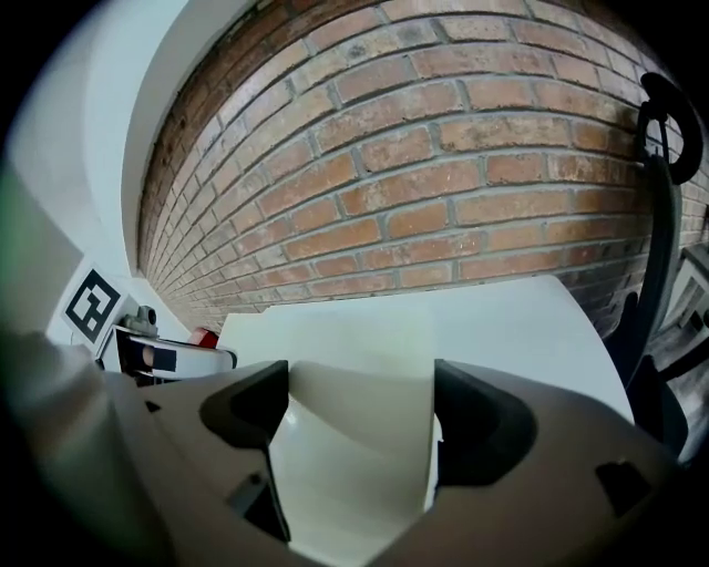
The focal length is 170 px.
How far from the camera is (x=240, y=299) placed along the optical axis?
599 millimetres

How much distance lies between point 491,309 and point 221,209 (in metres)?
0.669

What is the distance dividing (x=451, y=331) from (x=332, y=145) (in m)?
0.372

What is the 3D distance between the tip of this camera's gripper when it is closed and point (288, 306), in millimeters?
452

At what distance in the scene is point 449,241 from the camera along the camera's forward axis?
274 mm

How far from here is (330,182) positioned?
26.4 cm

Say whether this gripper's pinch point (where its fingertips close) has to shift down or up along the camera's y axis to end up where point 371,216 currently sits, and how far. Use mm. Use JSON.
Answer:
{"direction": "up", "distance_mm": 168}

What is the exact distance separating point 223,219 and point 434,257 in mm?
540

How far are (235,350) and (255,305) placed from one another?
0.557 meters

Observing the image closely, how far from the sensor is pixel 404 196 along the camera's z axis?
0.821 feet

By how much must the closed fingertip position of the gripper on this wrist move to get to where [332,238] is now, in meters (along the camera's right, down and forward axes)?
(-0.043, -0.139, 0.226)

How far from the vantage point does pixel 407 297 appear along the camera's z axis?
0.360 meters

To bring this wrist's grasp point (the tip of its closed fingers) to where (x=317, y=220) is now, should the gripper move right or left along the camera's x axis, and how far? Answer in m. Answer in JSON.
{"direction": "left", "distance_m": 0.072}

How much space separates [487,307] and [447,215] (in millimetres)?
185

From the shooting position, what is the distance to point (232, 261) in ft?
1.541

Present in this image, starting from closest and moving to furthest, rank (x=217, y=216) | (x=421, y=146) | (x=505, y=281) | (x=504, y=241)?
1. (x=421, y=146)
2. (x=504, y=241)
3. (x=505, y=281)
4. (x=217, y=216)

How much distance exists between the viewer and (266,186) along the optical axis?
29.3cm

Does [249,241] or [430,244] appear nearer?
[430,244]

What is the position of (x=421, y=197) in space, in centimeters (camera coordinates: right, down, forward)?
(10.4, -13.5, 24.4)

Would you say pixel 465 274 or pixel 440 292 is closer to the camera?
pixel 465 274

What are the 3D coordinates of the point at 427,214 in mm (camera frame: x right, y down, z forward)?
(117, -112, 258)

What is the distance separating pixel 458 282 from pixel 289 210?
1.256 feet

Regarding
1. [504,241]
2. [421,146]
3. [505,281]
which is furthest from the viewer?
[505,281]

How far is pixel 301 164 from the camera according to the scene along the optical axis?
254 millimetres

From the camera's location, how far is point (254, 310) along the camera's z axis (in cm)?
61.7

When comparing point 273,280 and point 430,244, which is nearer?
point 430,244

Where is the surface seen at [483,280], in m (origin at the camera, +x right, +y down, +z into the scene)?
(0.262, 0.000, 0.298)
